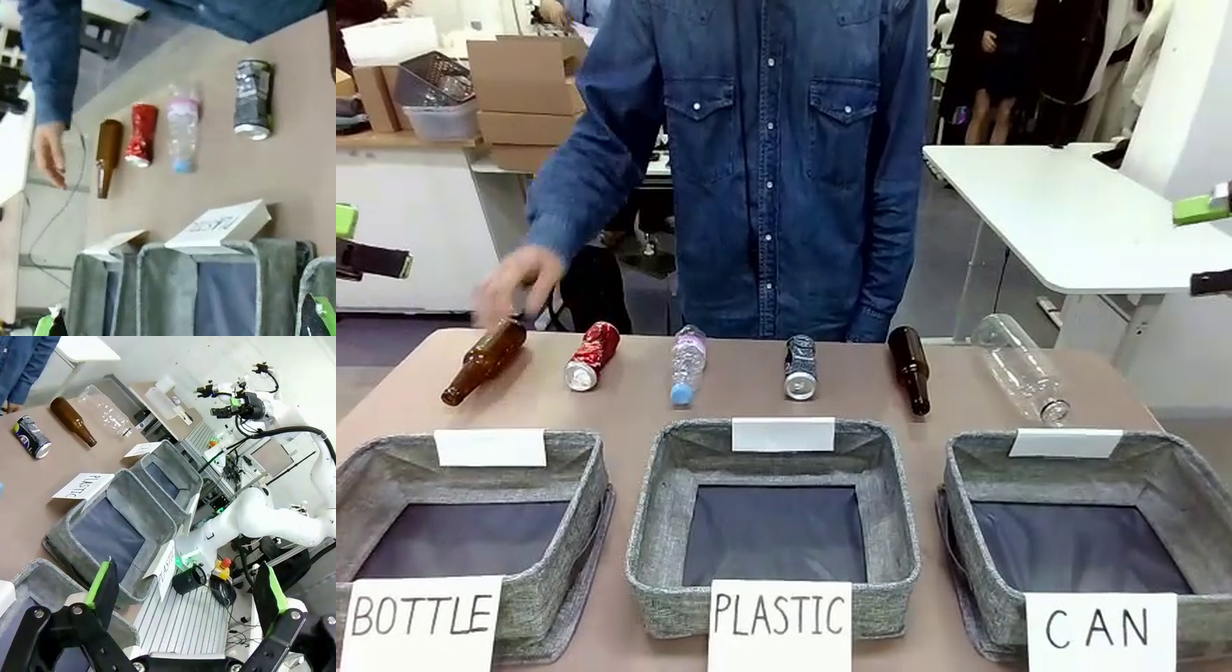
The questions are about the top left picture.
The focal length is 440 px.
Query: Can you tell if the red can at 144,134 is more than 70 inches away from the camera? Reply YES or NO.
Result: NO
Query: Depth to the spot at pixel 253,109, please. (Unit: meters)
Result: 0.612 meters
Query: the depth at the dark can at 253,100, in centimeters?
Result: 61.6 centimeters
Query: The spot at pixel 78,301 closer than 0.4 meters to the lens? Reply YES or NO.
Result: NO
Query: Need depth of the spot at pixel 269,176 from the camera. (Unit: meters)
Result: 0.626 meters
